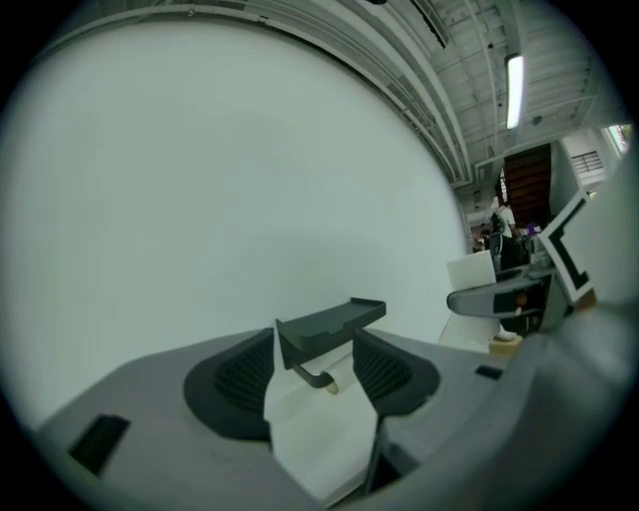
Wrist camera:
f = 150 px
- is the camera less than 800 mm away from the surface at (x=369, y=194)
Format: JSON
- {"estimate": true}
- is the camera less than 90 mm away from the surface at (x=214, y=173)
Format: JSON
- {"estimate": false}
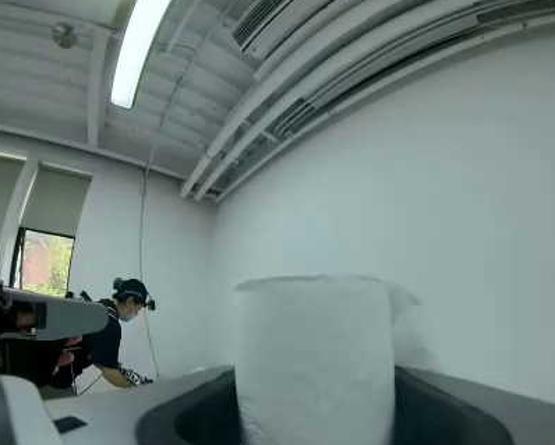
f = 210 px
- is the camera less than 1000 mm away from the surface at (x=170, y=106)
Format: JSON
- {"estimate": false}
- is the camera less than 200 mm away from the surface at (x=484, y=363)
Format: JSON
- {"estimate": false}
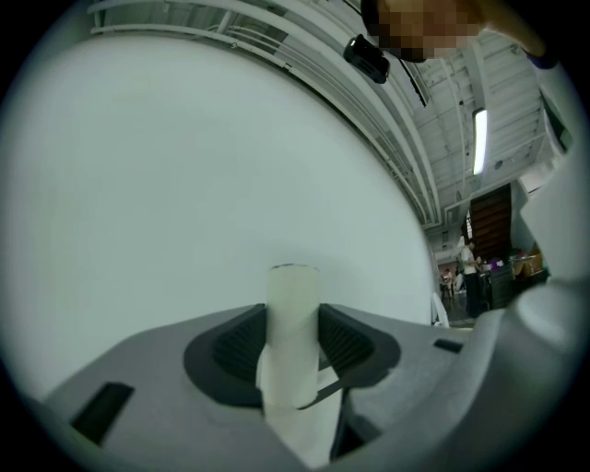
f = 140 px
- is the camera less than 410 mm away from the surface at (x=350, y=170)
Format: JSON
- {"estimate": false}
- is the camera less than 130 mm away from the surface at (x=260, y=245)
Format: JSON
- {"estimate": false}
